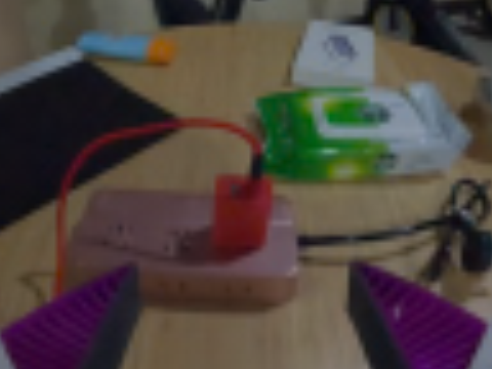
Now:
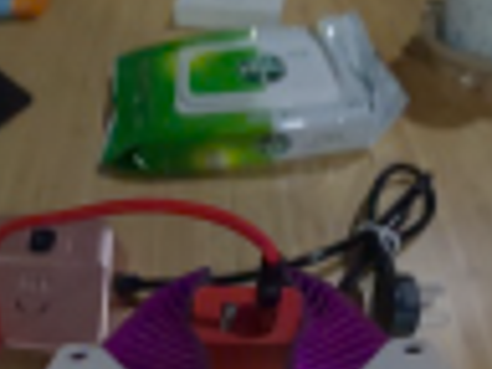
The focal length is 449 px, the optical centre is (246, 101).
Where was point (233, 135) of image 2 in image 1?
[358, 155]
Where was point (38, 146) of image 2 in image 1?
[198, 155]
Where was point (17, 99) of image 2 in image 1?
[170, 124]
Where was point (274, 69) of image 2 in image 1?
[382, 113]
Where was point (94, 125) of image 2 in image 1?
[243, 145]
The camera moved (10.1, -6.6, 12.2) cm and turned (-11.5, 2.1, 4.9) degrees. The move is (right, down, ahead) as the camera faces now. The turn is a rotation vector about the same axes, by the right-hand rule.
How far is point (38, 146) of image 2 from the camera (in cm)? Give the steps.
In image 1: (198, 155)
Lens distortion: too large to triangulate
Estimated depth ≈ 32.6 cm
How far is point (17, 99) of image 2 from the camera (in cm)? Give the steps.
In image 1: (170, 124)
Lens distortion: too large to triangulate
Estimated depth ≈ 36.1 cm
